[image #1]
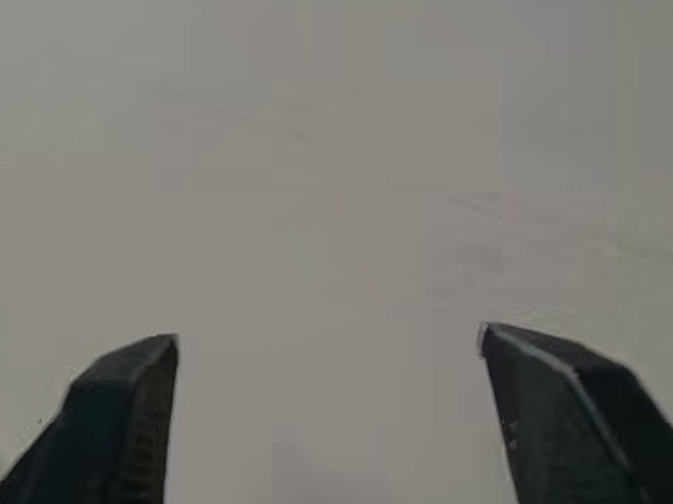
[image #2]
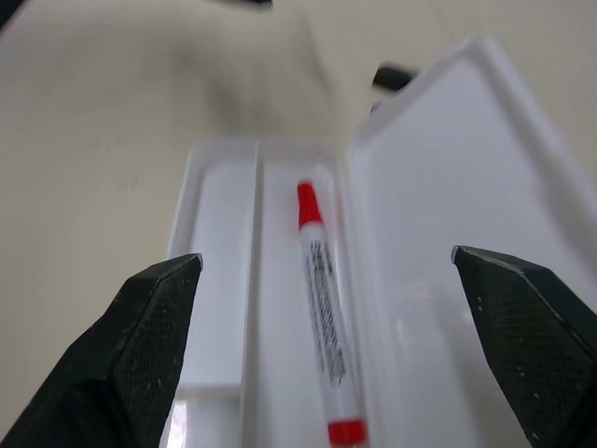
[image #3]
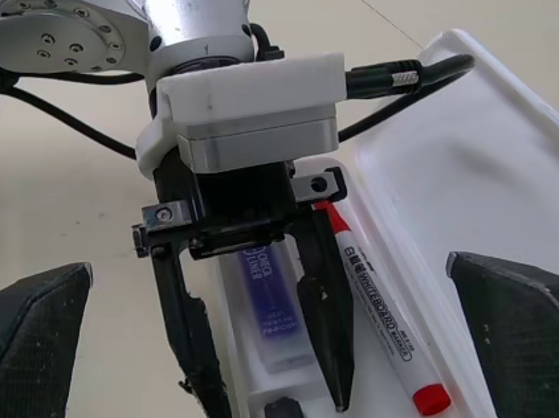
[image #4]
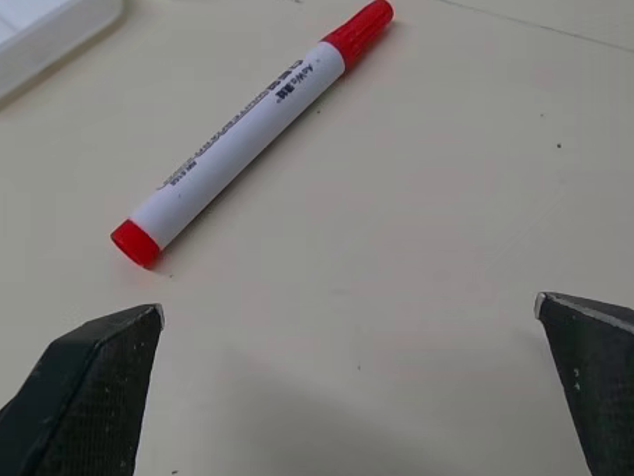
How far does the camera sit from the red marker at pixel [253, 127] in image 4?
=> Roughly 175 mm
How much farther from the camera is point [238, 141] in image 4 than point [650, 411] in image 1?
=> 98 mm
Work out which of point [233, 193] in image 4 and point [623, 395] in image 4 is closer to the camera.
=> Point [623, 395] in image 4
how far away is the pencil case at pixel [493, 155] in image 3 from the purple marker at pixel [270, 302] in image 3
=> Roughly 116 mm
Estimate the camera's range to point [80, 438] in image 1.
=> Roughly 67 mm
